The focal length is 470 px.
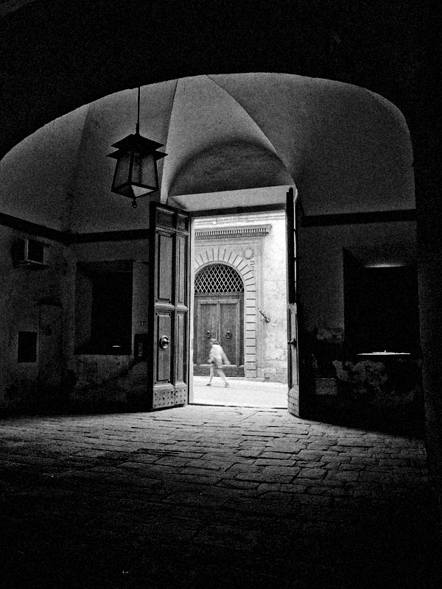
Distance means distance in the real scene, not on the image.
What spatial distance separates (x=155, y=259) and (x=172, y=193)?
1572mm

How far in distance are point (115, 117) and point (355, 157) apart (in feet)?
13.4

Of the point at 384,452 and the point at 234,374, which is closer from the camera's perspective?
the point at 384,452

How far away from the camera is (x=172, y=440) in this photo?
5.72 metres

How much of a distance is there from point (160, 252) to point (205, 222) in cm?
822

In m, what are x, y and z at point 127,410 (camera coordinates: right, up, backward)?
(-1.64, -2.05, -8.31)

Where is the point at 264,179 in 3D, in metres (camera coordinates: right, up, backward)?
(0.78, 2.08, -8.50)

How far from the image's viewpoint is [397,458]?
194 inches

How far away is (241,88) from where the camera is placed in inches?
285

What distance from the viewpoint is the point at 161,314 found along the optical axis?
27.4 ft

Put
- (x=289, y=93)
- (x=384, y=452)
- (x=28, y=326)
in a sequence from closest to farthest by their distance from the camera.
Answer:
(x=384, y=452)
(x=289, y=93)
(x=28, y=326)

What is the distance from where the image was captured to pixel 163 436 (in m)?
5.95

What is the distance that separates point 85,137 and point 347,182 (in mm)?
4673

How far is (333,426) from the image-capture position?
679cm

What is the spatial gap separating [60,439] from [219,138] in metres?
5.84

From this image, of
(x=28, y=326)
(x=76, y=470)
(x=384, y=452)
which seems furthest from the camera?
(x=28, y=326)

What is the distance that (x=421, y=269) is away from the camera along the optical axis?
3631 mm

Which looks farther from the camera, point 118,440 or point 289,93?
point 289,93

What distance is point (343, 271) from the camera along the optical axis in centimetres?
752

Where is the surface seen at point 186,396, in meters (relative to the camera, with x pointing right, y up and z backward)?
(-0.64, -1.91, -8.80)

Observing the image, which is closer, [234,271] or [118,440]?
[118,440]

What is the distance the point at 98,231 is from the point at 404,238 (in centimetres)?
555

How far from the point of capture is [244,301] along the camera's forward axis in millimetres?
15844
